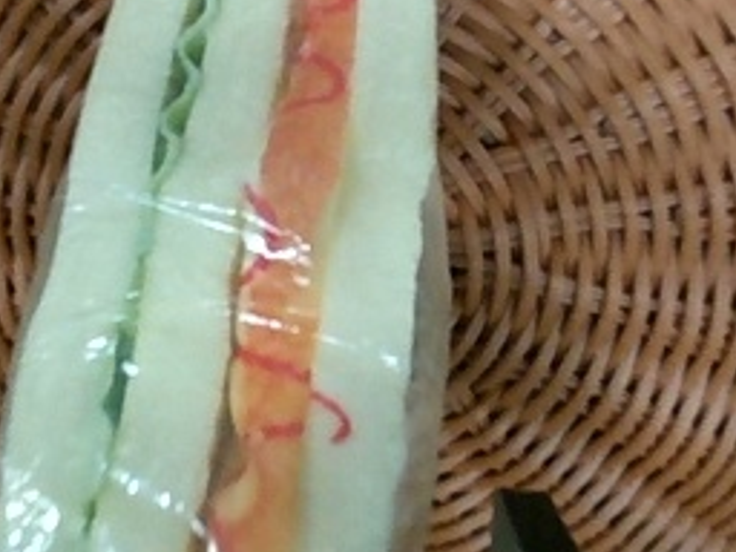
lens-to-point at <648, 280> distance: 8.5 in.
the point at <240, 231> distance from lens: 5.7 in.
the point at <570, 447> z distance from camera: 9.1 in.
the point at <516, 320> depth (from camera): 8.7 in.
